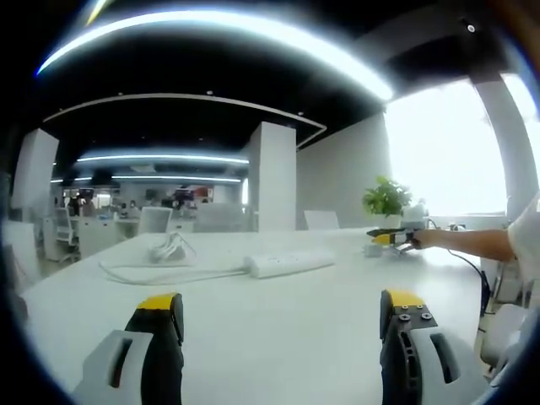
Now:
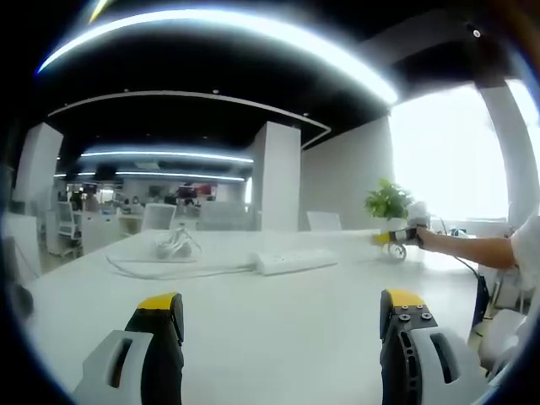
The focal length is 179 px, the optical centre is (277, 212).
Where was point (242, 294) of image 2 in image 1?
[235, 299]
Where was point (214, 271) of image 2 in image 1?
[207, 275]
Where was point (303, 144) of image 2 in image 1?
[298, 144]
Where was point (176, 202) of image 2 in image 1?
[173, 205]
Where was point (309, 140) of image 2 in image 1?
[304, 139]
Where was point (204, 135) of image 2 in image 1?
[200, 137]
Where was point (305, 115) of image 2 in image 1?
[300, 114]
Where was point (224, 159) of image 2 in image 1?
[220, 160]
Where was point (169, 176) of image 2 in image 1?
[165, 179]
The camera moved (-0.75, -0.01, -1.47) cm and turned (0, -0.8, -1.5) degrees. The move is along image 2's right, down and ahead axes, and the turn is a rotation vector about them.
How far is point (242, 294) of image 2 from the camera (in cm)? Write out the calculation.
In image 1: (235, 299)
Lens distortion: too large to triangulate
Estimated depth ≈ 23.8 cm
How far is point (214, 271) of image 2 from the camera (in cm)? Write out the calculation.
In image 1: (207, 275)
Lens distortion: too large to triangulate
Estimated depth ≈ 32.2 cm
